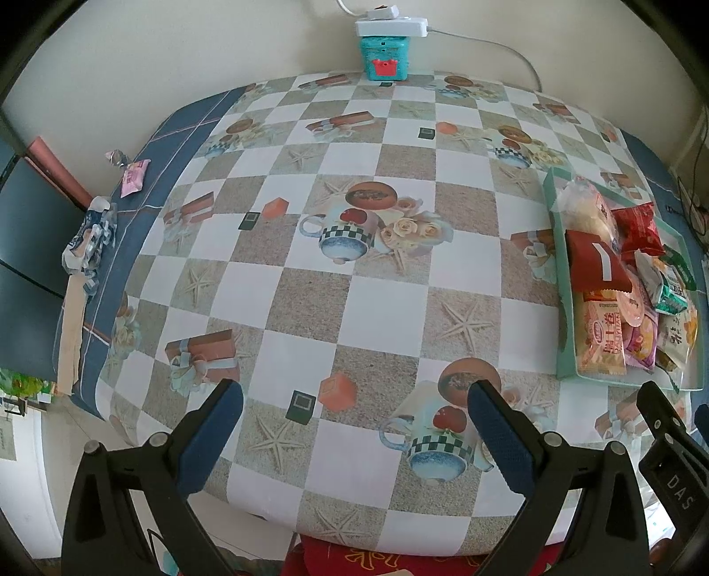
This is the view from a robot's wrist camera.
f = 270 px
Please report the distance between the lens and the surface at (492, 270). Report lengths in centimetres.
22.2
Say whether the surface at (142, 269) sits closer to the lens than the surface at (404, 90) does.
Yes
How far back from the lens is the surface at (278, 451) in centimetres?
19.2
Is the surface at (317, 124) further away from the camera than the surface at (582, 334)?
Yes
Find the distance between the surface at (294, 306) and the camera. Report lengths in centimetres.
23.6
